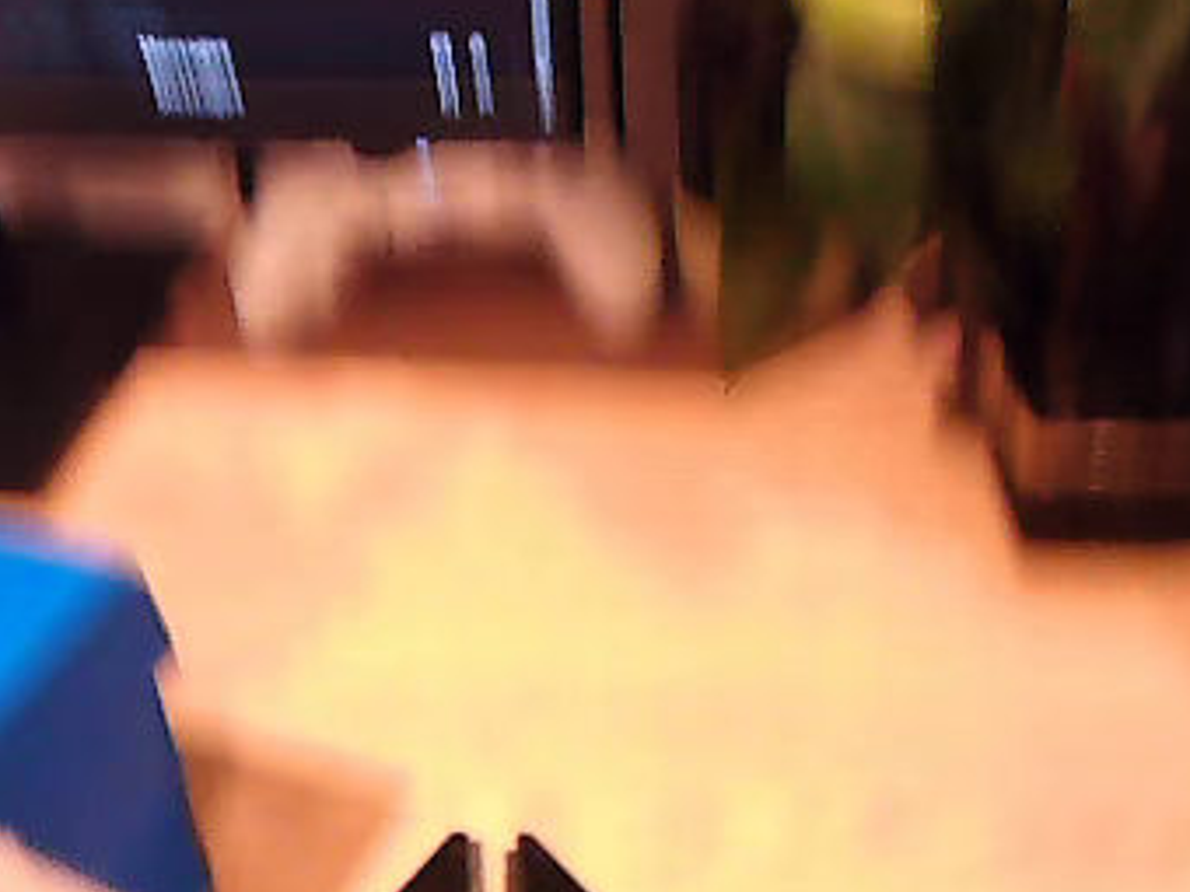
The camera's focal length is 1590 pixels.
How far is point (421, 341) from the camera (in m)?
0.591
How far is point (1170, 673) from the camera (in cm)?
42.6
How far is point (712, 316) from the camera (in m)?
0.561
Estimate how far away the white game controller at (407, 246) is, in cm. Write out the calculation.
Physical size ≈ 15.6 cm
Edges: (236, 245), (659, 249)
Size in the image = sqrt((659 - 236)^2 + (249 - 245)^2) = 423 px
Depth = focal length * physical size / size in the image = 1590 * 15.6 / 423 = 58.6 cm
